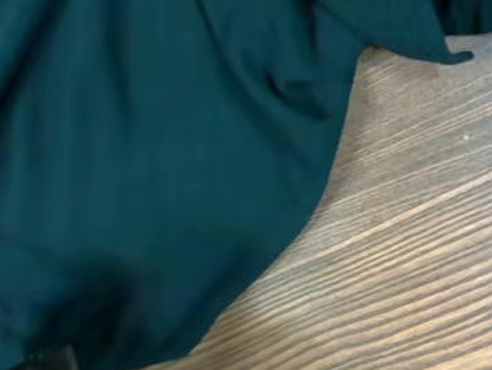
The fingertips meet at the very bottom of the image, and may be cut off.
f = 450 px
### Is the garment at pixel (x=107, y=91) leftward or rightward of the gripper?
left

### Robot self-check: advance 200 mm in gripper direction; still short of the garment at pixel (x=107, y=91)?
Yes.

### As seen by the hand camera, should the hand move up or down to line up on the garment at pixel (x=107, y=91)?
up

